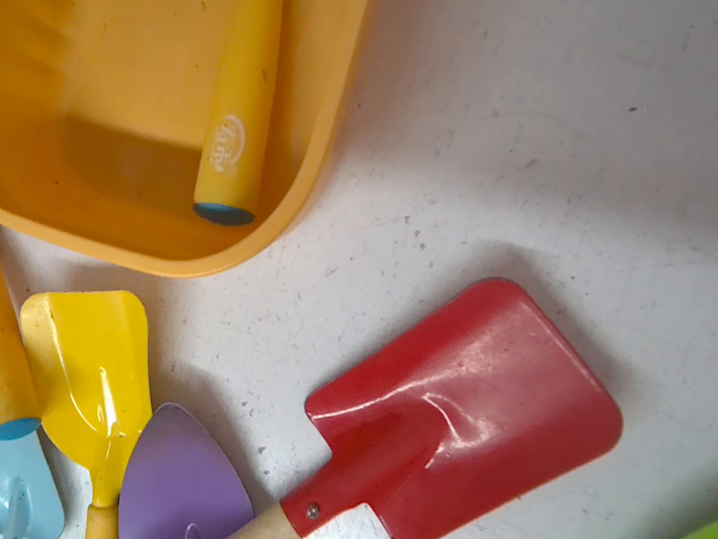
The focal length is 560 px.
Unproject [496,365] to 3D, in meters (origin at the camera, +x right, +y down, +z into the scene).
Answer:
(0.045, 0.033, 0.220)

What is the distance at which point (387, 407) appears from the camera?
0.757ft

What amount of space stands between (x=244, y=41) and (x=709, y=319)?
18.2 cm

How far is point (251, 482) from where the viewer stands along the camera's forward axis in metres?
0.25

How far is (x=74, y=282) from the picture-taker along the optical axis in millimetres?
259

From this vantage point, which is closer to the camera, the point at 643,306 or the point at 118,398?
the point at 643,306

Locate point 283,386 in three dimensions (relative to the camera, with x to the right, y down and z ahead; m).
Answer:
(-0.033, 0.048, 0.244)

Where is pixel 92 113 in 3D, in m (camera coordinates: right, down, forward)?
(-0.128, -0.072, 0.253)

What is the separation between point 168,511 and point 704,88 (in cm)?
24.5

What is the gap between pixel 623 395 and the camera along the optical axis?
228mm

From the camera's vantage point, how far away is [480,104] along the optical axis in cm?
23.4

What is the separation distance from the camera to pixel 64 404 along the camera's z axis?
248mm

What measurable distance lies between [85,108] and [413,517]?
0.23 metres

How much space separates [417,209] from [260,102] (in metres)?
0.07

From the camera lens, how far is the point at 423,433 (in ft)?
0.75

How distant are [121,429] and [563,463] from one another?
0.605ft

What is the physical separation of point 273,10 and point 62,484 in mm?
237

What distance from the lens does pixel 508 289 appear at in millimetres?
216

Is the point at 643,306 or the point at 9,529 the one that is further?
the point at 9,529

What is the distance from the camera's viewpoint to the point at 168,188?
0.25 metres

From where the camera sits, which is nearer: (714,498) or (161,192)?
(714,498)
